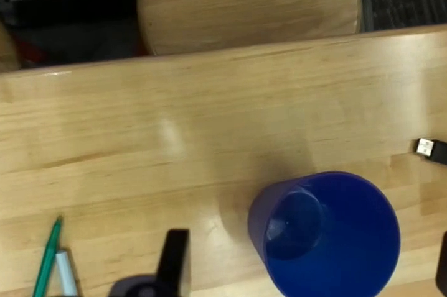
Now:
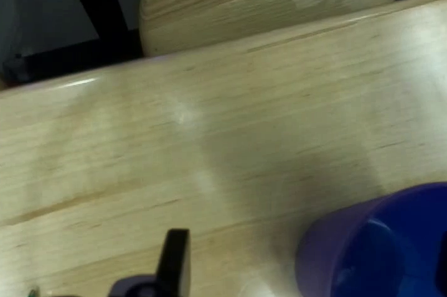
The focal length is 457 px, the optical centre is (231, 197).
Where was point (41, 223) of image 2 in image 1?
[69, 169]
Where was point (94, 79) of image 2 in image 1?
[118, 68]
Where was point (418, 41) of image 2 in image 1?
[354, 67]
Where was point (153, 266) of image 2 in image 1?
[148, 208]
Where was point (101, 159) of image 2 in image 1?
[117, 127]
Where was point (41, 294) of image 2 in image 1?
[65, 220]
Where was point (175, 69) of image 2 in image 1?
[177, 66]
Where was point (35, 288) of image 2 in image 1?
[61, 214]
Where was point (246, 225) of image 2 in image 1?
[217, 186]
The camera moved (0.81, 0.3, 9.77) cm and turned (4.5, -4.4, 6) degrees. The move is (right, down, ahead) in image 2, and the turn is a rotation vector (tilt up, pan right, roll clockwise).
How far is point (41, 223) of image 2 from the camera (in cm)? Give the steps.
Same point in image 1: (69, 169)
Lens distortion: small
With the camera's turn undone = (69, 169) rotated by (-4.5, 4.4, -6) degrees = (107, 220)
Disparity in x = 107 − 41 = 66 px
Pixels from centre = 107 − 231 = -124 px
Depth = (focal length × move right − pixels from centre × move ahead) / disparity = (457 × 0.81 − (-124) × 9.77) / 66 = (370.17 − (-1211.48)) / 66 = 1581.65 / 66 = 24.0 cm
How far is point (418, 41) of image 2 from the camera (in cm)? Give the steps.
Same point in image 1: (354, 67)
Lens distortion: small
With the camera's turn undone = (354, 67) rotated by (-4.5, 4.4, -6) degrees = (377, 89)
Disparity in y = 89 − 41 = 48 px
Pixels from centre = 89 − 197 = -108 px
Depth = (focal length × move down − pixels from centre × move ahead) / disparity = (457 × 0.3 − (-108) × 9.77) / 48 = (137.1 − (-1055.16)) / 48 = 1192.26 / 48 = 24.8 cm
